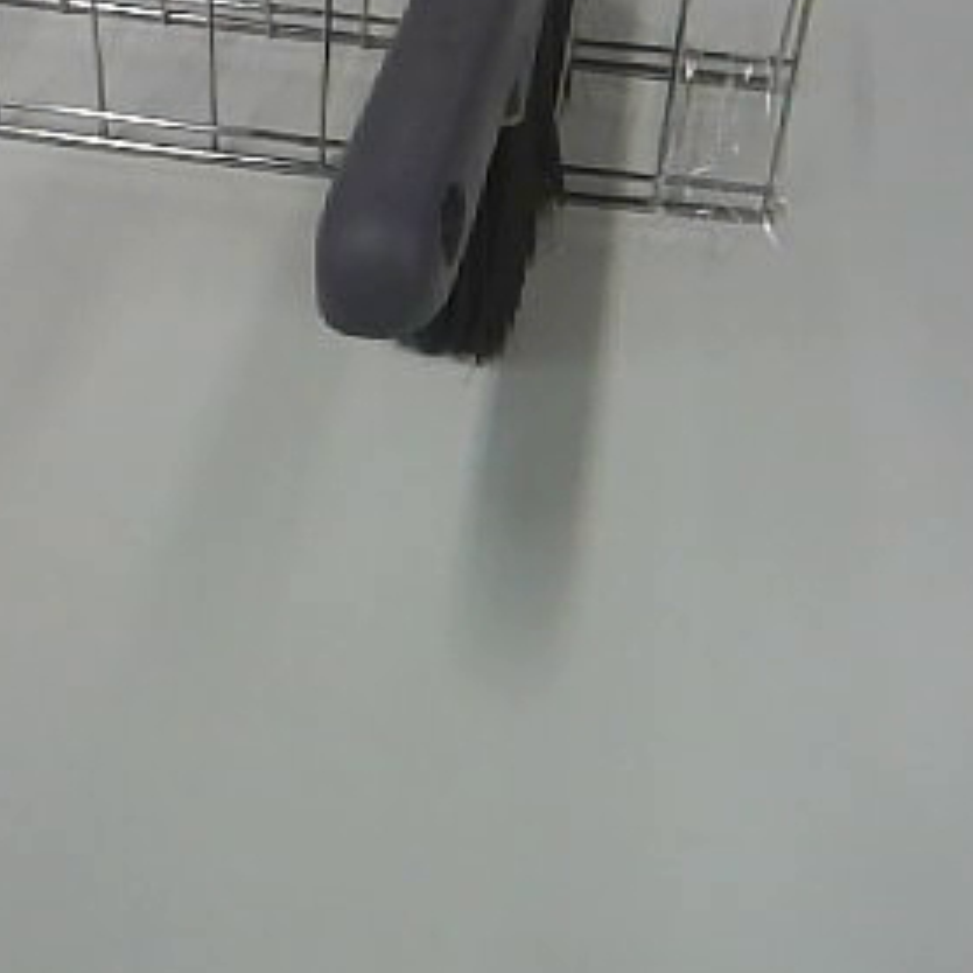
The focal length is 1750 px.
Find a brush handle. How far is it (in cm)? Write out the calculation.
Location: (407, 194)
Opposite edges: (367, 100), (491, 147)
Apparent size = √((491 − 367)² + (147 − 100)²) = 133 px
Real size ≈ 2.8 cm
Depth = focal length × real size / apparent size = 1750 × 2.8 / 133 = 36.8 cm
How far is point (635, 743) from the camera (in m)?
0.427
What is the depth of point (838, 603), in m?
0.460
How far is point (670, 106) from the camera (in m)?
0.576
